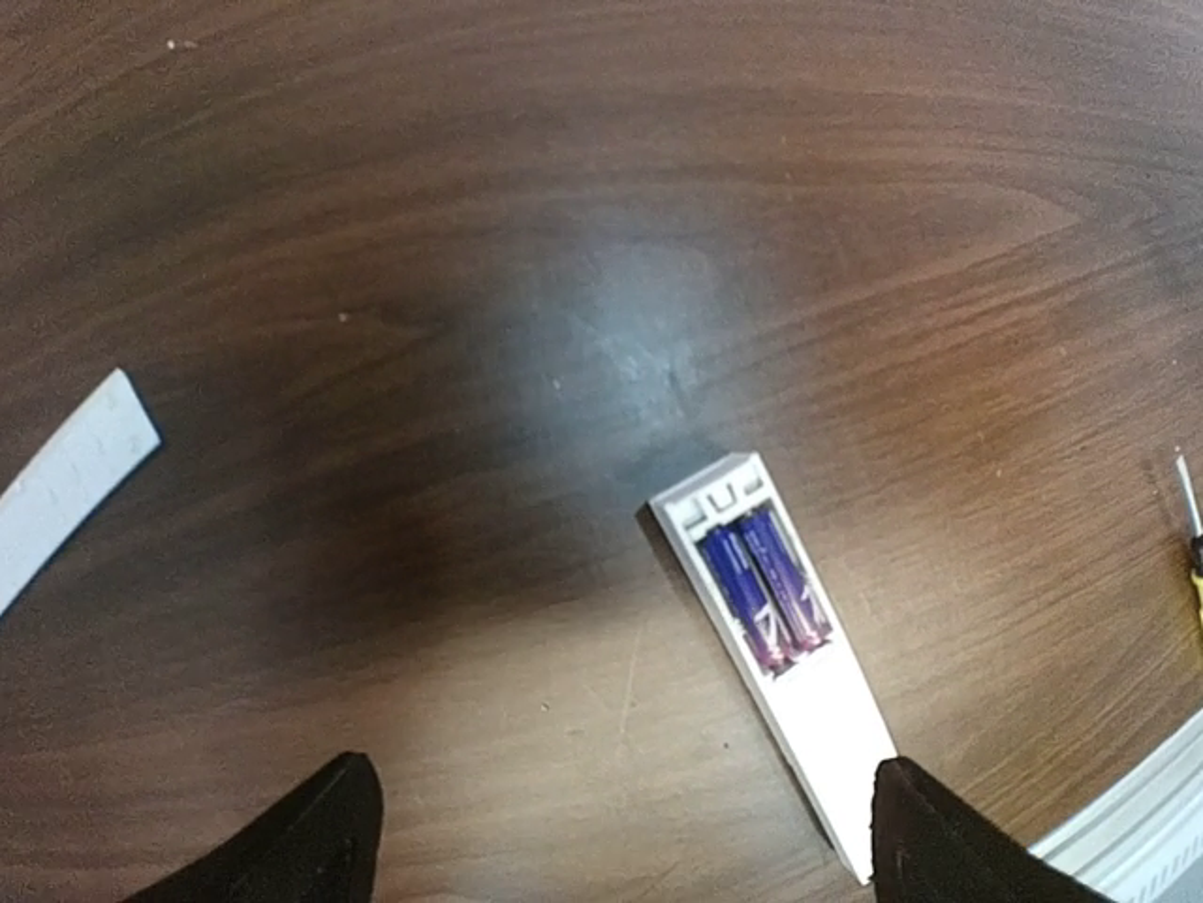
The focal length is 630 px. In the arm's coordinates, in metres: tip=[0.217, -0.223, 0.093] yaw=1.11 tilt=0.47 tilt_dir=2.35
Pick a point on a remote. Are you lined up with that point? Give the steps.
Remote: pixel (818, 725)
Going straight down, the gripper lands at: (576, 658)
Gap right in the picture ≈ 0.069 m
Gap up in the picture ≈ -0.019 m
Picture right, in the arm's axes = (cos(yaw), sin(yaw)) = (cos(1.11), sin(1.11)) = (0.445, 0.896)
Picture up, in the arm's axes = (-sin(yaw), cos(yaw)) = (-0.896, 0.445)
Move = gap right × picture right + gap up × picture up = 0.069 × (0.445, 0.896) + (-0.019) × (-0.896, 0.445) = (0.048, 0.053) m
Goal = tip + move = (0.217, -0.223) + (0.048, 0.053) = (0.265, -0.170) m
Distance to move = √(0.048² + 0.053²) = 0.072 m
Lined up (within 0.02 m)? 0.072 ≥ 0.02, so no
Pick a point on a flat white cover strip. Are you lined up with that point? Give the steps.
Flat white cover strip: pixel (66, 480)
Going straight down, the gripper lands at: (576, 658)
Gap right in the picture ≈ -0.169 m
Gap up in the picture ≈ 0.051 m
Picture right, in the arm's axes = (cos(yaw), sin(yaw)) = (cos(1.11), sin(1.11)) = (0.445, 0.896)
Picture up, in the arm's axes = (-sin(yaw), cos(yaw)) = (-0.896, 0.445)
Move = gap right × picture right + gap up × picture up = -0.169 × (0.445, 0.896) + 0.051 × (-0.896, 0.445) = (-0.121, -0.129) m
Goal = tip + move = (0.217, -0.223) + (-0.121, -0.129) = (0.096, -0.352) m
Distance to move = √((-0.121)² + (-0.129)²) = 0.177 m
Lined up (within 0.02 m)? 0.177 ≥ 0.02, so no
